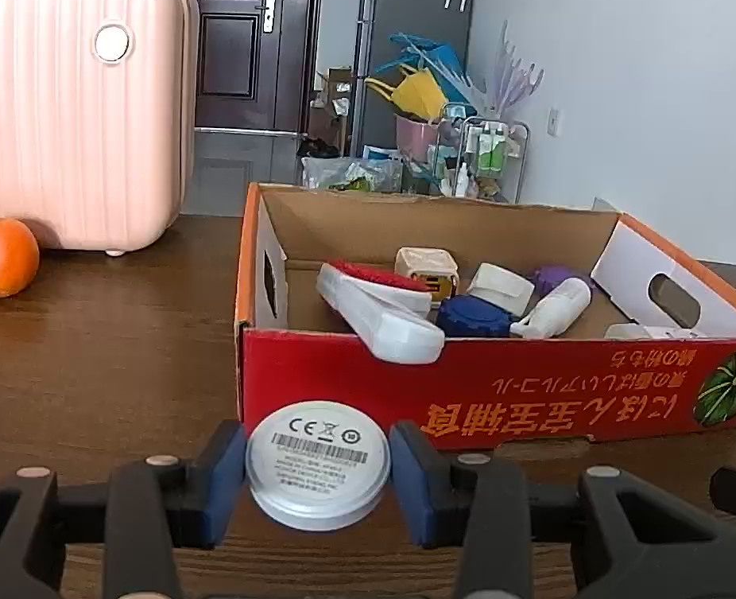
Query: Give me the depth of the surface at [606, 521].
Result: about 3.2 in
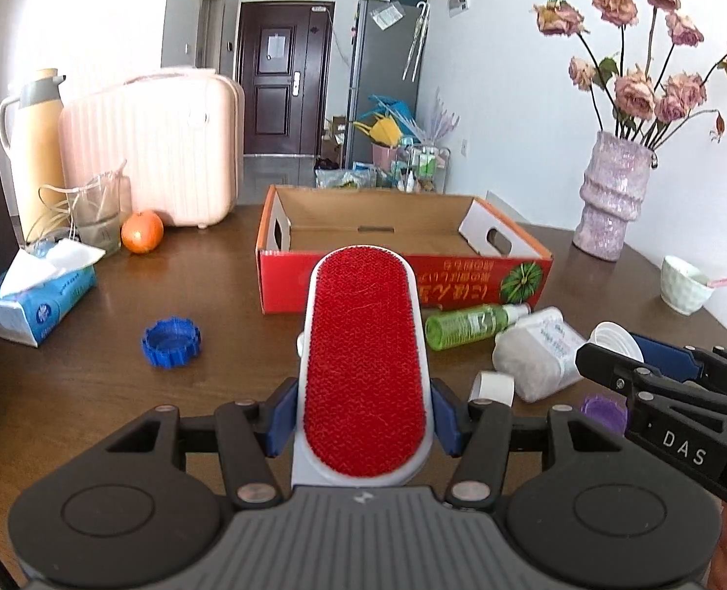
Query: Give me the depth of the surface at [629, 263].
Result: about 24.4 in
